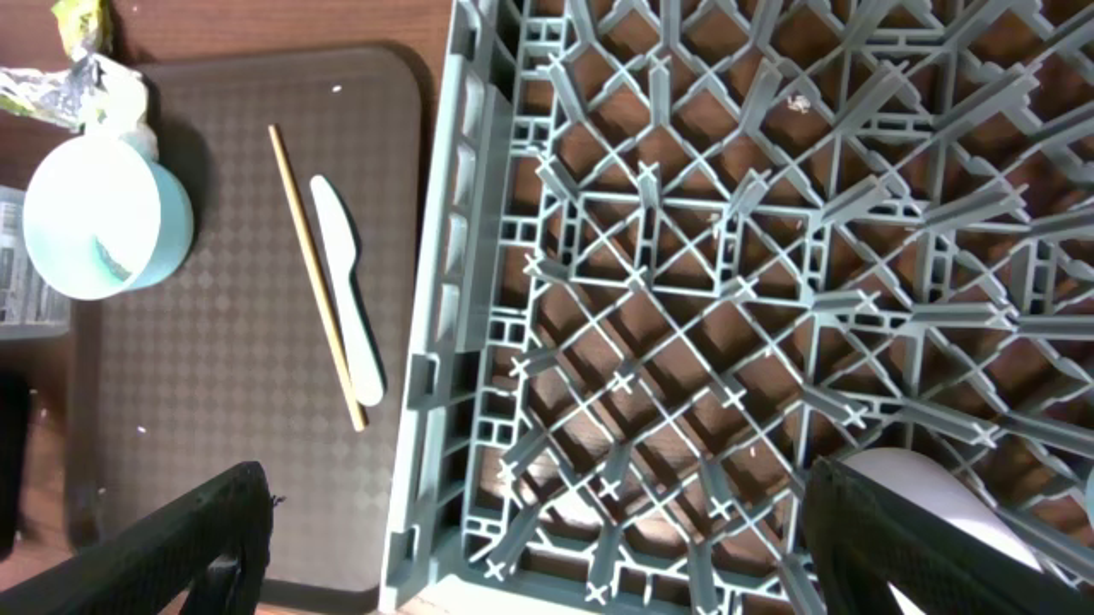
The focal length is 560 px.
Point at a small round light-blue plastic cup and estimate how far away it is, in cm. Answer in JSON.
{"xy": [108, 214], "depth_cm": 43.9}
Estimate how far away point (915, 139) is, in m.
0.318
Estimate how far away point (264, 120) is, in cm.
43.0
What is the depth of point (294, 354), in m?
0.417
